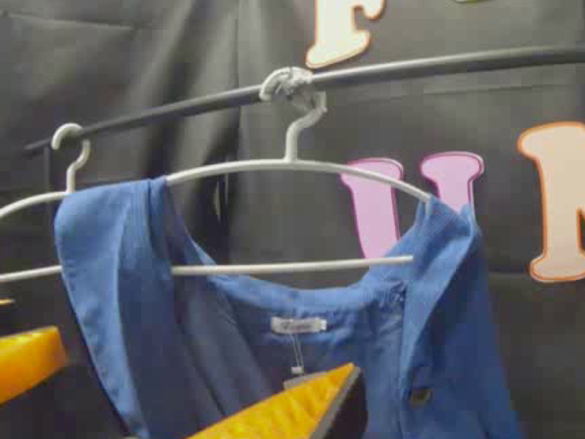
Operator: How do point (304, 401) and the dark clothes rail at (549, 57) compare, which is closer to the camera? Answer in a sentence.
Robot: Depth-wise, of point (304, 401) and the dark clothes rail at (549, 57), the nearer is point (304, 401).
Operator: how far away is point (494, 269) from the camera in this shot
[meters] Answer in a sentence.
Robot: Looking through the camera, point (494, 269) is about 0.706m away.
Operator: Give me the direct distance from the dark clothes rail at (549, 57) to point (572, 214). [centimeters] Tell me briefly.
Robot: Straight-line distance, the dark clothes rail at (549, 57) to point (572, 214): 43.6cm.
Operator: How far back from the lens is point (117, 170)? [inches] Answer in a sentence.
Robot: From the viewpoint of this photo, point (117, 170) is 35.5in away.
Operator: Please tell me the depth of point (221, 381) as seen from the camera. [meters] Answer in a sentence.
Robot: Measured from the camera, point (221, 381) is 0.351m away.
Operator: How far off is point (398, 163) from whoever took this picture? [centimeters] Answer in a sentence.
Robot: Relative to the camera, point (398, 163) sits at a depth of 81.8cm.
